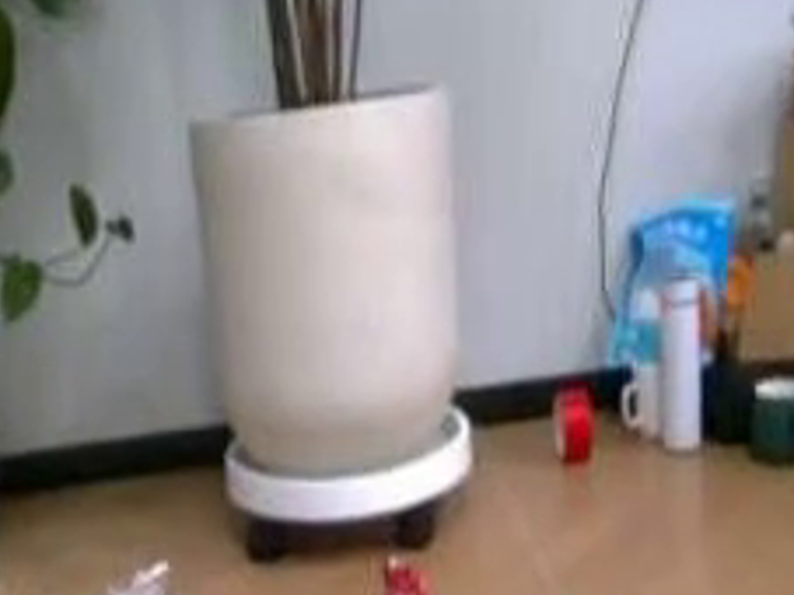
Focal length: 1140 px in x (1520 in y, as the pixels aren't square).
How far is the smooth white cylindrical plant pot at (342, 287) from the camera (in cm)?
166.0
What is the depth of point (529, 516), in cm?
174.6
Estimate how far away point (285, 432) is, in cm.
166.2
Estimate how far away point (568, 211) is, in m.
2.11
